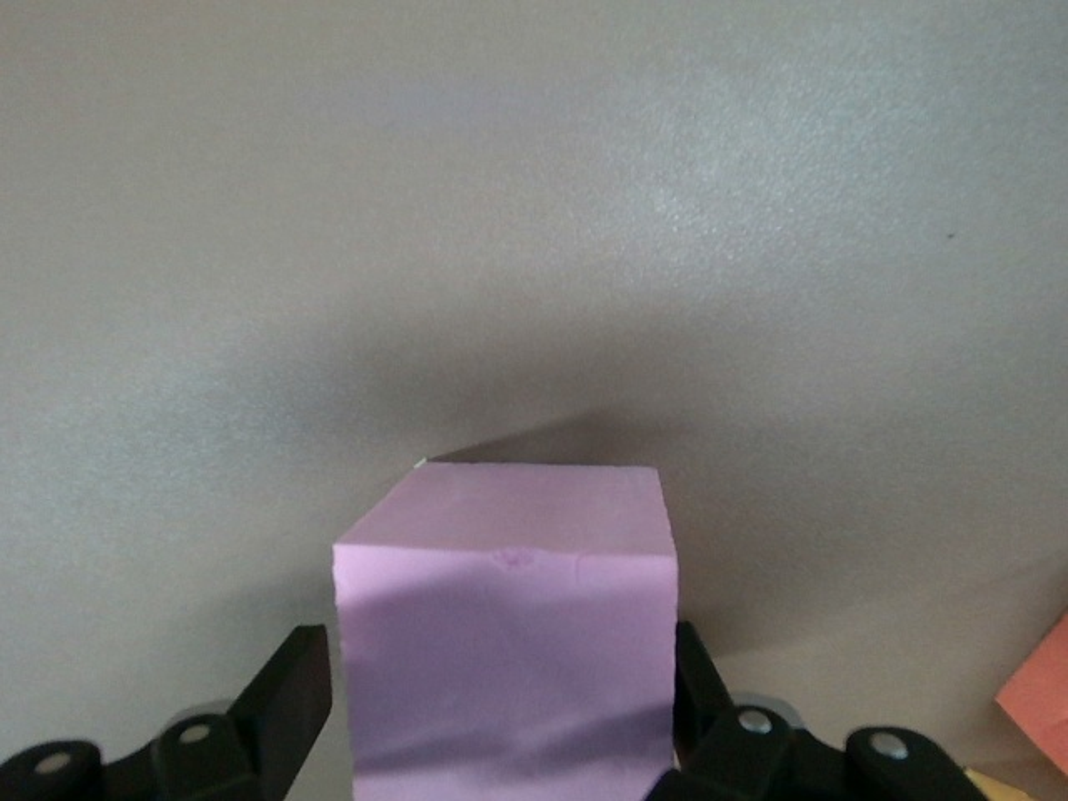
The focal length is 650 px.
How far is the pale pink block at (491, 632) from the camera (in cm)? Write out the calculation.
Real span ≈ 6.1 cm
Endpoints: (341, 632), (673, 632)
Apparent span = 673 - 341 = 332 px
Depth = focal length × real span / apparent span = 650 × 6.1 / 332 = 11.9 cm
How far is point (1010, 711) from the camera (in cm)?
16.1
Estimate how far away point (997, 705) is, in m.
0.165
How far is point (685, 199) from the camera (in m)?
0.152
